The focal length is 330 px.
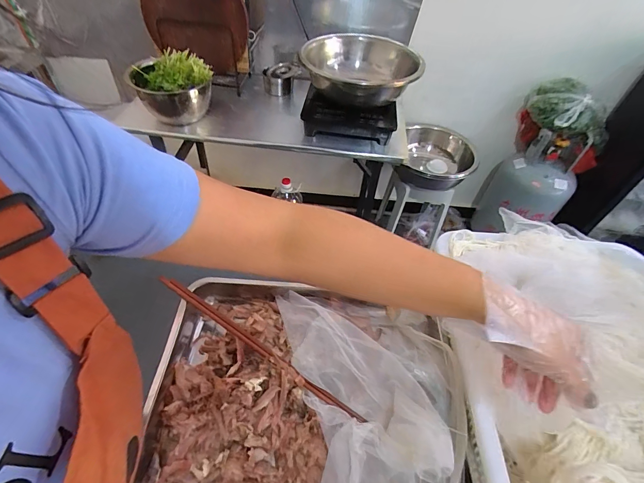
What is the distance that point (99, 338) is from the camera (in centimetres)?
22.5

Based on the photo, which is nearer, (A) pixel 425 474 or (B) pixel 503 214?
(A) pixel 425 474

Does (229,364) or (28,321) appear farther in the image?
(229,364)

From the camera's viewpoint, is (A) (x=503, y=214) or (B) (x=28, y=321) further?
(A) (x=503, y=214)

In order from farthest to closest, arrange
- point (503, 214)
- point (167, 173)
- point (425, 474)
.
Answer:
point (503, 214) → point (425, 474) → point (167, 173)

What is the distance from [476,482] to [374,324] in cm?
26.1

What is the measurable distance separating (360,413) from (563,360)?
283 millimetres

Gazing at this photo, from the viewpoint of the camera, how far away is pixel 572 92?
1.37 meters

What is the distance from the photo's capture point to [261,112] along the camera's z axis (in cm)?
132.6

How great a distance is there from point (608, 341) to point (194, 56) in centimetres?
129.4

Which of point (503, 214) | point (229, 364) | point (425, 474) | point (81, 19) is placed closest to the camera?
point (425, 474)

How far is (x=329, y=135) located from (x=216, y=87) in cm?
51.7

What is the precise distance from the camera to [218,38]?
1.18 metres

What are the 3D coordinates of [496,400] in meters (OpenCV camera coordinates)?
(0.206, 0.188, 0.394)

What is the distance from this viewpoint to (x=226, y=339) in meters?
0.55

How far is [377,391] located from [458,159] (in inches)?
51.23

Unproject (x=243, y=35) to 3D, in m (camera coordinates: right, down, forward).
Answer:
(-0.278, -0.726, 1.179)

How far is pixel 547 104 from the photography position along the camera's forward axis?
4.585 feet

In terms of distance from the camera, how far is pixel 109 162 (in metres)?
0.21

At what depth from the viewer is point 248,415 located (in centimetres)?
46.4

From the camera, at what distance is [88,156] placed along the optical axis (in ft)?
0.65

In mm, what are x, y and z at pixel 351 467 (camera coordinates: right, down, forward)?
(36, 282, 417)

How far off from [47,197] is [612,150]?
1.91 m
